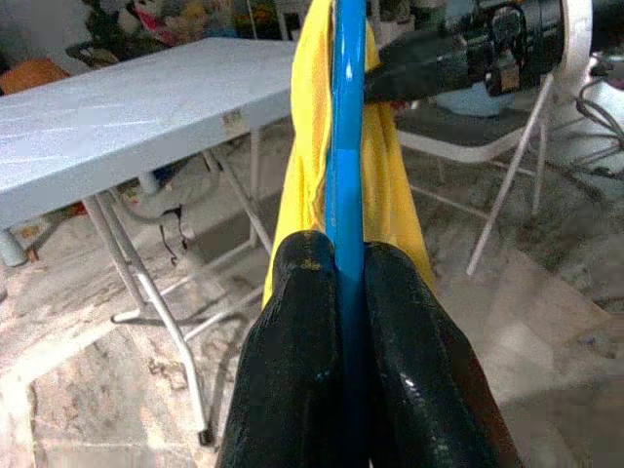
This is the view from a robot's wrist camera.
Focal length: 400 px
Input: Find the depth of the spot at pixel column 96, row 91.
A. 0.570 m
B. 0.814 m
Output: B
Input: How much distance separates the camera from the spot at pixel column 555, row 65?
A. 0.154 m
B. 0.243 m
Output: B
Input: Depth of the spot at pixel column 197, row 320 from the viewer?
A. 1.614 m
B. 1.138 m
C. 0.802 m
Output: B
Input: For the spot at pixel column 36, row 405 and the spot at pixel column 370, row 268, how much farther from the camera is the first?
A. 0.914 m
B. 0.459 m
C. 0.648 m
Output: A
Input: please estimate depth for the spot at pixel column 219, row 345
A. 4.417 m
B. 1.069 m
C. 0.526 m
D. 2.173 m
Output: B
